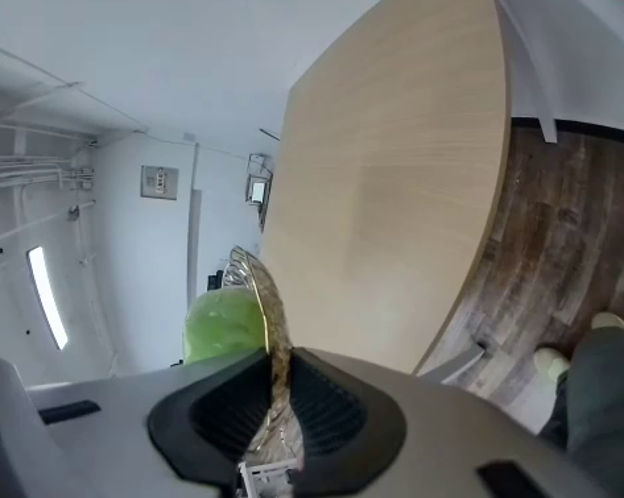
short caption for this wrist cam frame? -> Wrist view of a room and wooden tabletop
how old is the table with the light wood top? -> Can't tell its age from a photo.
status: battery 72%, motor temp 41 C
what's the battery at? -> Battery is at 72%.
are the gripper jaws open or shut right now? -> They look mostly closed, pinching something shiny and see-through.
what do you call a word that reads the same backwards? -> A palindrome
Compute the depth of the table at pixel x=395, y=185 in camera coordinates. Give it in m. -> 0.30
